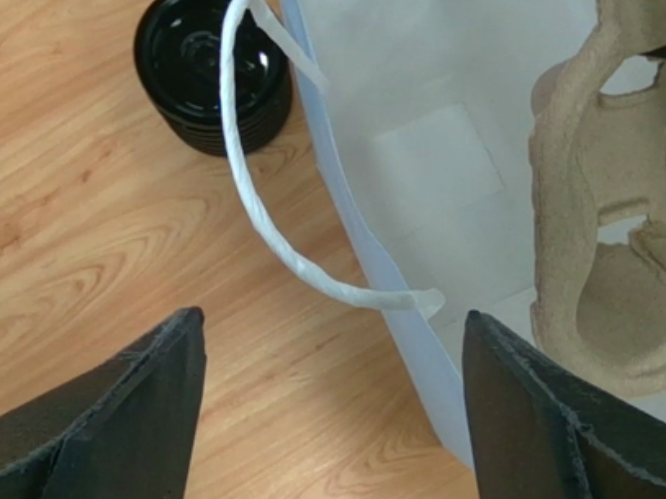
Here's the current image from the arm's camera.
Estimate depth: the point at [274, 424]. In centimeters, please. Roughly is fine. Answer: 46 cm
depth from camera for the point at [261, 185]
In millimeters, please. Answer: 491 mm
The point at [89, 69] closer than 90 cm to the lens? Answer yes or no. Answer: yes
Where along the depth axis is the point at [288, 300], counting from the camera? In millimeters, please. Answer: 478 mm
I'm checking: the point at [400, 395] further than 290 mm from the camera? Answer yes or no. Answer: yes
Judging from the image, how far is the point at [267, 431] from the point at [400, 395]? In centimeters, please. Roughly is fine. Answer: 9 cm
